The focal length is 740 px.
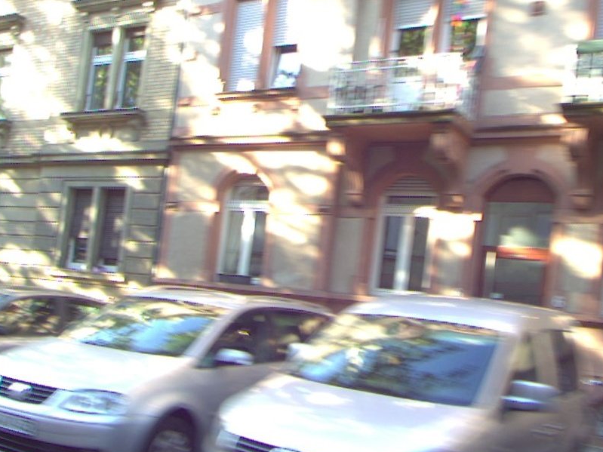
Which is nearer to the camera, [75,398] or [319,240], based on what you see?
[75,398]

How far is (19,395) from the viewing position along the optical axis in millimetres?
5443

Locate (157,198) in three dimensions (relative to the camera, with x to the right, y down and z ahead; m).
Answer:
(-2.98, -0.51, 15.63)

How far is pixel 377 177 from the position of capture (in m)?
13.1

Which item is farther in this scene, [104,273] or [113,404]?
[104,273]

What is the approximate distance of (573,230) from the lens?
11.2 meters

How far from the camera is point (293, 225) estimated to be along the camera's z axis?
13.7 m

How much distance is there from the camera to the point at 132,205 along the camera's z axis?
1592 centimetres

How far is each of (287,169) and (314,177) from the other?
639 millimetres

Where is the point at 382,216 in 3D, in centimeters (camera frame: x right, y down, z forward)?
(143, -14, 1322)

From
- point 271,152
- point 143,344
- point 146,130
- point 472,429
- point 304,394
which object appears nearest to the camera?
point 472,429

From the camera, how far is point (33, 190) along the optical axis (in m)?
17.9

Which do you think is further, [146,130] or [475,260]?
[146,130]

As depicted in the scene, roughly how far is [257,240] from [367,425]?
1351 centimetres

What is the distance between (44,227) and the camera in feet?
56.6

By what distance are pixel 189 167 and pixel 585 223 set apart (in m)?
7.73

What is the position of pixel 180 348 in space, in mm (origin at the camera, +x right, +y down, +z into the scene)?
(-1038, 1016, 6340)

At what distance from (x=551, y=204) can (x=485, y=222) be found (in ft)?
3.54

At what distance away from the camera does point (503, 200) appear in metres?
12.1

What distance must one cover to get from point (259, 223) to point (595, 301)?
28.7 feet

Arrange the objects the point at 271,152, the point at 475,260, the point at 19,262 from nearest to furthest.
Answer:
the point at 475,260, the point at 271,152, the point at 19,262

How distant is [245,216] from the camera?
1486 centimetres

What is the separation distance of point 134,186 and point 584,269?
927cm
